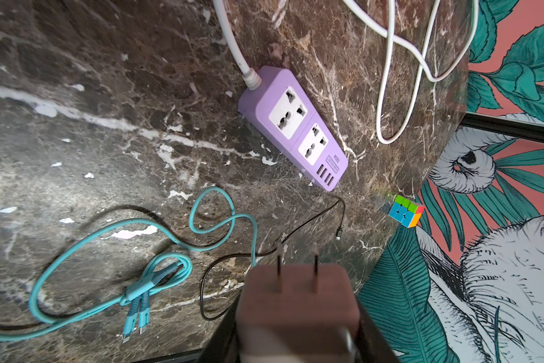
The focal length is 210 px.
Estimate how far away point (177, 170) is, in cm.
18.2
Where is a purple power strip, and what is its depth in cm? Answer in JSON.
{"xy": [278, 108], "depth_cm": 18.6}
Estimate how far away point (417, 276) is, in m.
0.645
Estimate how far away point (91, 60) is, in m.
0.127
